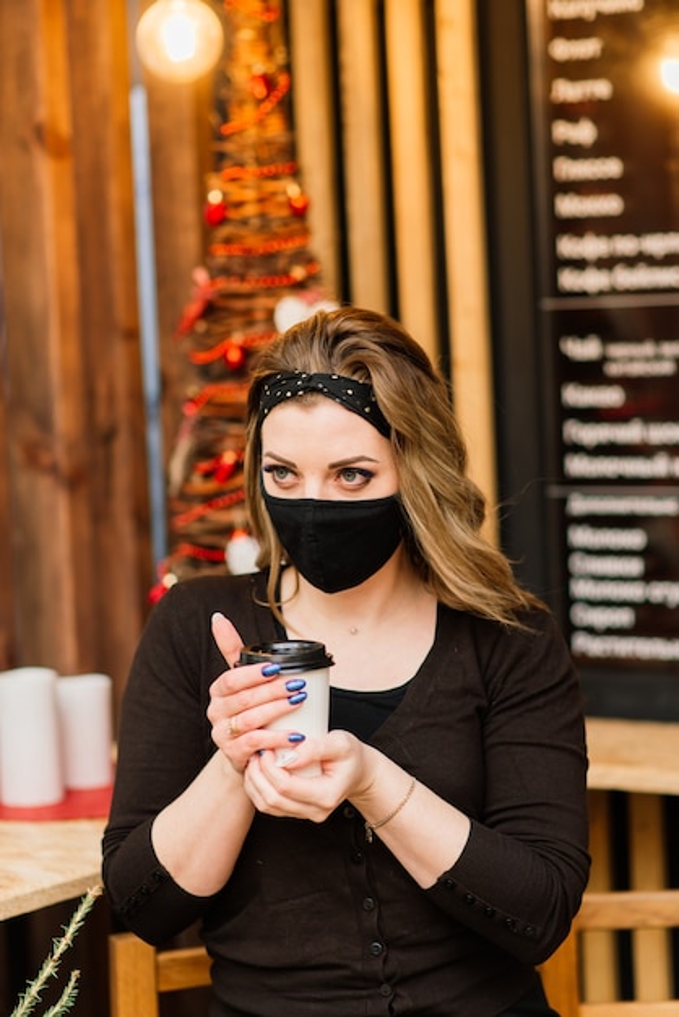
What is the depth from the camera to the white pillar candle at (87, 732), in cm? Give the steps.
Edges: (83, 674), (86, 791)
Real size parallel to the image plane ≈ 18.7 cm
Size in the image = √((86 - 83)² + (791 - 674)²) = 117 px
Focal length ≈ 2630 px
Distance from the camera = focal length × real size / size in the image = 2630 × 18.7 / 117 = 420.4 cm
